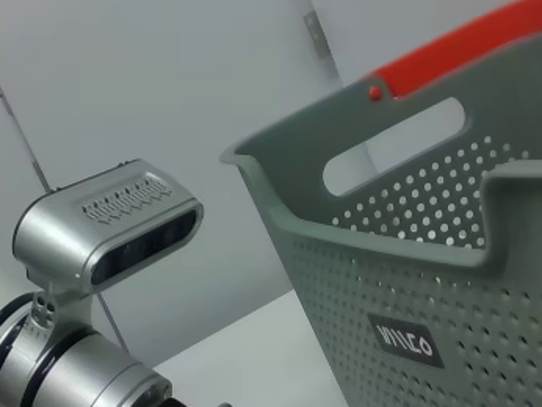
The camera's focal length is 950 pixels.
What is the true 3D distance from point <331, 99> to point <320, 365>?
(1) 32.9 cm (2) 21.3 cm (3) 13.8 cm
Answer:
(2) 21.3 cm
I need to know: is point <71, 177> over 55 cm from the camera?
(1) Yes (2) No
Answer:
(1) Yes
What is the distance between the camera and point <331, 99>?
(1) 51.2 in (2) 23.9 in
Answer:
(2) 23.9 in
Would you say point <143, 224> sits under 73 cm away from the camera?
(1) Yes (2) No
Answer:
(1) Yes
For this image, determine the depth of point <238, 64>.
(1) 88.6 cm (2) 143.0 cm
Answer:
(1) 88.6 cm
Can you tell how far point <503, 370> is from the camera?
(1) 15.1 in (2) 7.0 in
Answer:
(1) 15.1 in
